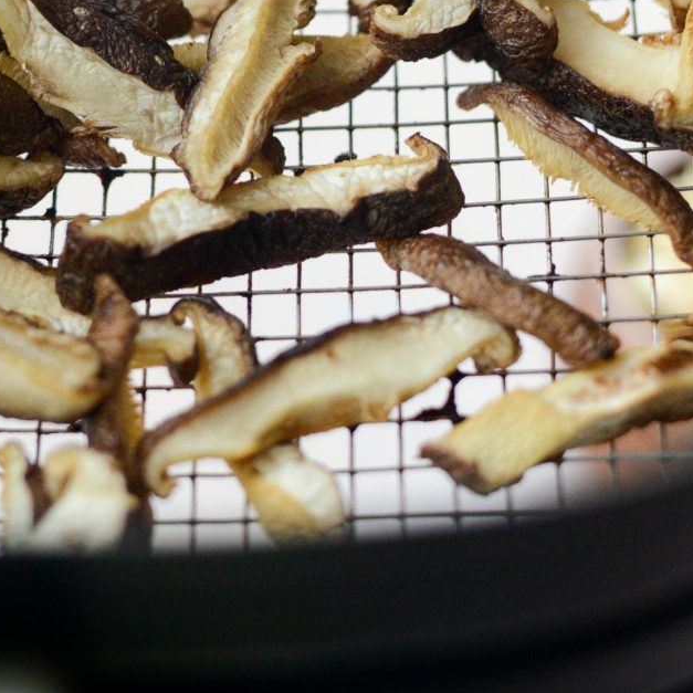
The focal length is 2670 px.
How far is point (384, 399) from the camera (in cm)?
30.0
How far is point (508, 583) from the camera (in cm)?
25.7
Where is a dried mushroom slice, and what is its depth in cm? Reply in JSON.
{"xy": [256, 226], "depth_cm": 31.4}
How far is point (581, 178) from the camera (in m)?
0.322
